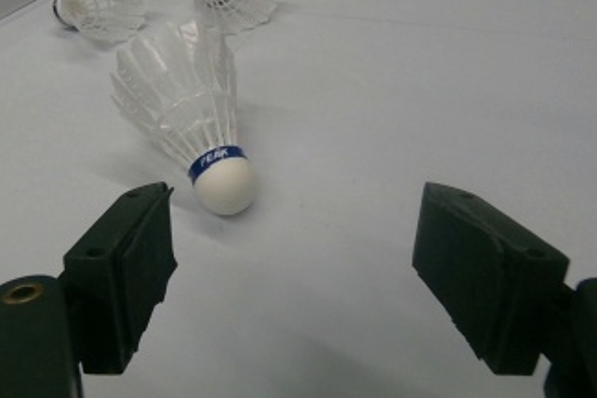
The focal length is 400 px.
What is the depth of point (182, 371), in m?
0.130
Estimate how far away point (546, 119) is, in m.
0.191
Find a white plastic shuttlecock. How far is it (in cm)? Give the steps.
Pixel: (174, 80)
Endpoints: (164, 27), (194, 189)
Span in the image = √((194 - 164)² + (189 - 27)²) = 165 px
Actual span ≈ 7.0 cm
Distance from the camera = focal length × actual span / span in the image = 400 × 7.0 / 165 = 17.0 cm
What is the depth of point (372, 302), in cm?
13.8
